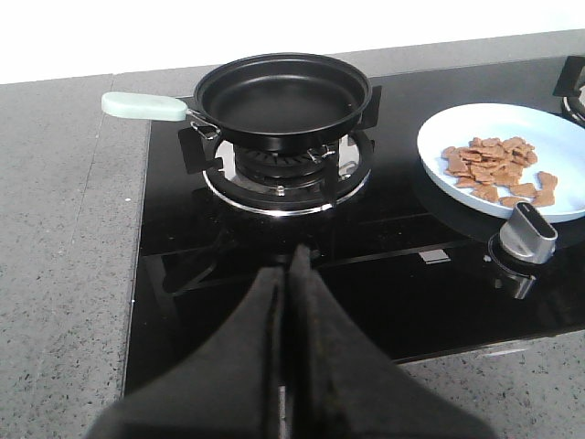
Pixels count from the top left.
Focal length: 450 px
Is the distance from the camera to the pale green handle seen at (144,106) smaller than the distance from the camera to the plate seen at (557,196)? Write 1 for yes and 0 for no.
1
